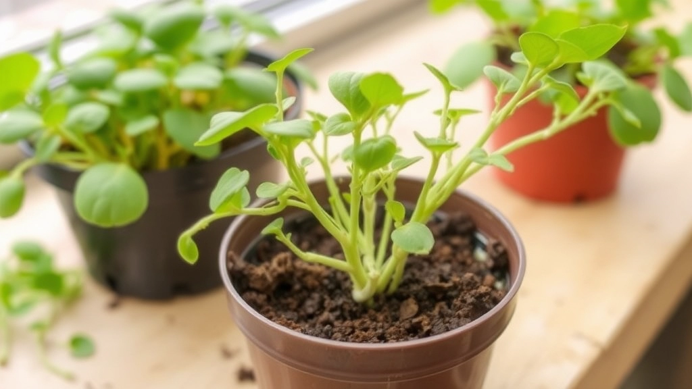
How long is the green sprout near (385, 157) in actual size (cm)? 14.6 centimeters.
how long the pot lip near (380, 345) is (cm)? 9.6 centimeters.
Can you measure the green sprout near (385, 157) to the pot lip near (380, 345) (cm)? 6.0 centimeters.
